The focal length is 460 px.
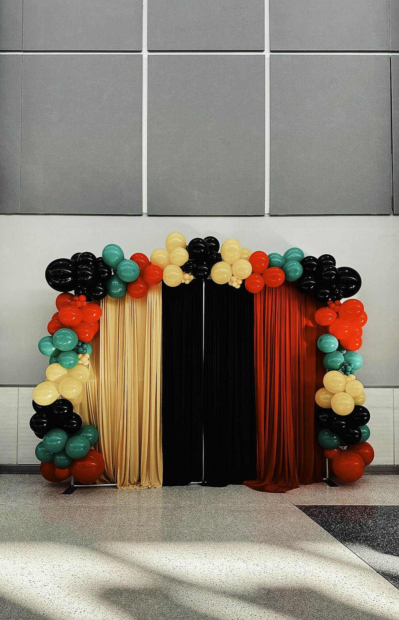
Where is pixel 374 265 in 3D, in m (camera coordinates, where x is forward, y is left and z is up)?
(5.16, -1.95, 0.49)

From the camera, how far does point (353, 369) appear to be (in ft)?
14.8

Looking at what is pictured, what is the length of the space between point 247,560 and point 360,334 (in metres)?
2.43

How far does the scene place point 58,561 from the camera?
2862mm

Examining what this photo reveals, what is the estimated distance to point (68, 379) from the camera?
165 inches

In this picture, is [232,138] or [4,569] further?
[232,138]

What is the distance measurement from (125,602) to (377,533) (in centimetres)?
187

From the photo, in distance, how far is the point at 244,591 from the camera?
2505mm

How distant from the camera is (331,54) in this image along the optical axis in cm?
520

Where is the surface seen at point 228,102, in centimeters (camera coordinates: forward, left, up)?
(515, -32, 230)

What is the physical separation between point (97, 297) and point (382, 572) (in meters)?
3.10

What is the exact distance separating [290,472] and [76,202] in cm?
360

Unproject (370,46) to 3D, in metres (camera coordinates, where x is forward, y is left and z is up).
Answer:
(5.20, -1.91, 2.95)

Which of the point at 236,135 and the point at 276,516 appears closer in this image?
the point at 276,516

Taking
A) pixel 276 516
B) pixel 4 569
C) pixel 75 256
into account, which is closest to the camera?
pixel 4 569

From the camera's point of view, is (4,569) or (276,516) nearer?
(4,569)

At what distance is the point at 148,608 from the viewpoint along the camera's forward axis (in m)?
2.34

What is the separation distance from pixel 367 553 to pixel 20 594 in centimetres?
208

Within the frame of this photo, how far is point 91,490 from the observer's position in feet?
14.2

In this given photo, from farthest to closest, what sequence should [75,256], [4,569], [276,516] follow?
[75,256] > [276,516] > [4,569]

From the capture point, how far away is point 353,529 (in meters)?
3.37

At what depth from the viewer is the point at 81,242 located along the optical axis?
16.7 ft

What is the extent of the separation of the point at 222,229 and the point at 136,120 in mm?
1545
